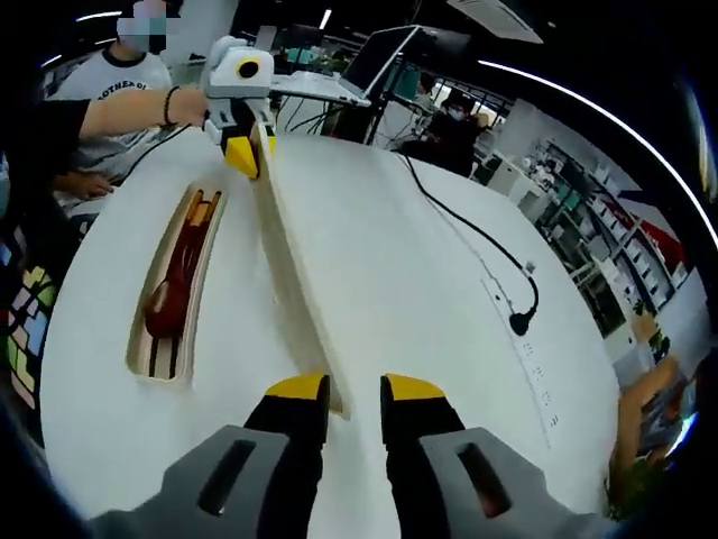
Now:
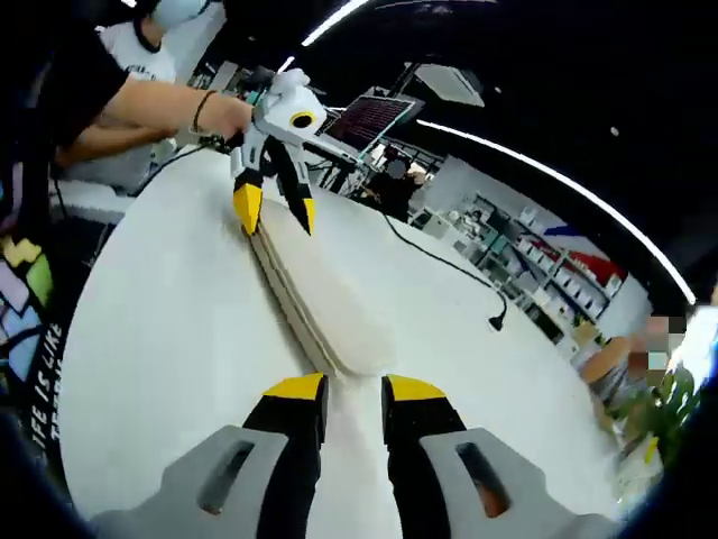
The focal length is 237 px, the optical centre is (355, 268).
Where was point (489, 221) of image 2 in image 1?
[563, 173]
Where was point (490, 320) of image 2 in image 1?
[515, 318]
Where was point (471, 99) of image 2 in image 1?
[528, 36]
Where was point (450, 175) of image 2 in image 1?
[521, 119]
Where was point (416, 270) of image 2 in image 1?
[417, 236]
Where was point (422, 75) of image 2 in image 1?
[469, 12]
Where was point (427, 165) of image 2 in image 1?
[498, 108]
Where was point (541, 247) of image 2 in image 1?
[615, 211]
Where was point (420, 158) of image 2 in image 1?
[489, 101]
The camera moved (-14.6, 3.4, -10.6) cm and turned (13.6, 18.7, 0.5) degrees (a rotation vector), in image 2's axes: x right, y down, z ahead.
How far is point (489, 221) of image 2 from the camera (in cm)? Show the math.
Match in image 1: (563, 173)
Lens distortion: too large to triangulate
Depth ≈ 341.4 cm
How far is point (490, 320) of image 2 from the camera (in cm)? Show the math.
Match in image 1: (515, 318)
Lens distortion: too large to triangulate
Depth ≈ 42.3 cm
